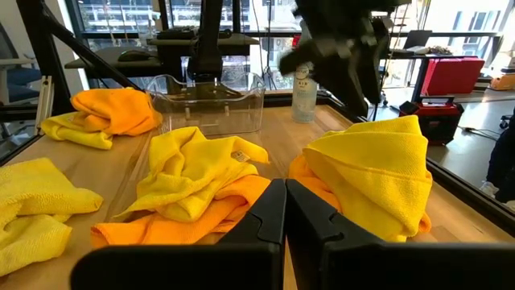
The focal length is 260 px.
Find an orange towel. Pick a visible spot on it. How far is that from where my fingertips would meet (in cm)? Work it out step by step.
Where the fingertips would meet: pixel (287, 190), depth: about 10.9 cm
Orange towel: pixel (117, 113), depth: about 55.2 cm
Forward = object depth - fingertip depth = 55.2 - 10.9 = 44.3 cm
Right of the fingertips: about -32.0 cm
Down from the fingertips: about -8.8 cm
Straight-line distance = sqrt(forward^2 + right^2 + down^2) = sqrt(44.3^2 + (-32.0)^2 + (-8.8)^2) = 55.4 cm
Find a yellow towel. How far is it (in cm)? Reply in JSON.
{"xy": [197, 164], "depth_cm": 35.8}
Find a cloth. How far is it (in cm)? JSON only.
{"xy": [40, 194], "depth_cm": 30.8}
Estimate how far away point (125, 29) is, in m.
3.454
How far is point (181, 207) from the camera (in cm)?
31.4
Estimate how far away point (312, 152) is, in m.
0.357
